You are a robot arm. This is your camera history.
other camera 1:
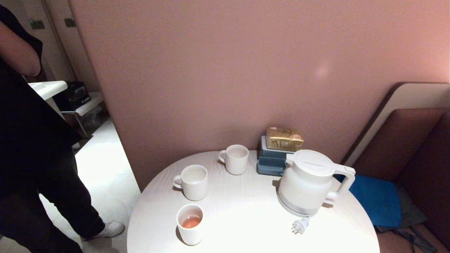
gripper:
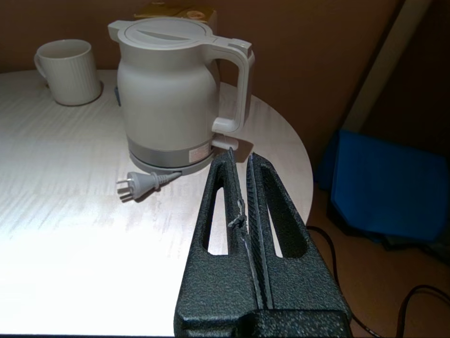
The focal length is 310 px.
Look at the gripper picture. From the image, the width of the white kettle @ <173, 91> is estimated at 17.1 cm.
